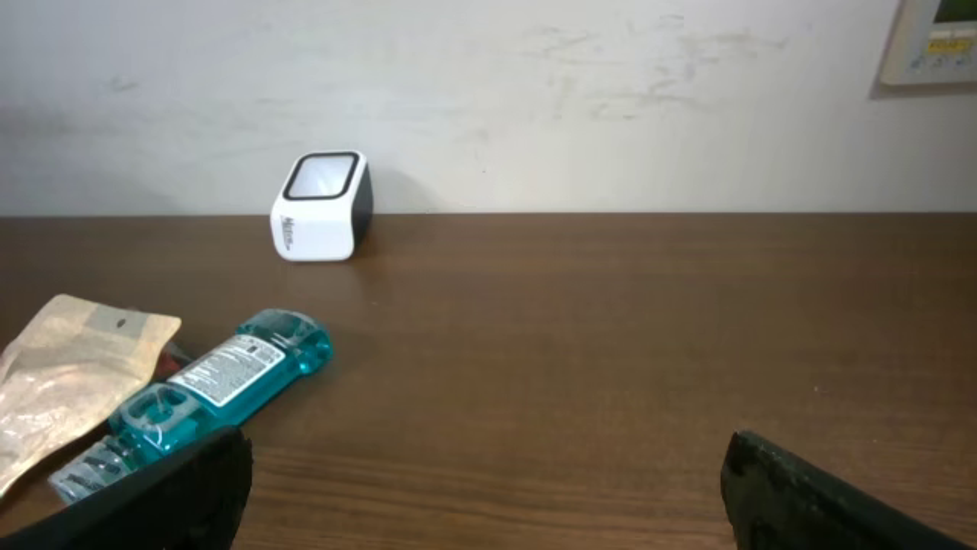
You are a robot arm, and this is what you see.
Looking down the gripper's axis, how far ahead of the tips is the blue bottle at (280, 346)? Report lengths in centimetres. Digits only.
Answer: 23.0
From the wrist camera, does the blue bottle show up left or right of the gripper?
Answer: left
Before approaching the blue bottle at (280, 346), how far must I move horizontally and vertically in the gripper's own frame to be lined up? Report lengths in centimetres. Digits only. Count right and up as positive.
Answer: -14.9, -12.5
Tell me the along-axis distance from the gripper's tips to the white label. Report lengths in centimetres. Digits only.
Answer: 20.4
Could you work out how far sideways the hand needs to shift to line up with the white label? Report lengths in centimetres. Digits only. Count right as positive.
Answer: -17.4
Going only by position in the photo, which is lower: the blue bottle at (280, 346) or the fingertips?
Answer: the fingertips
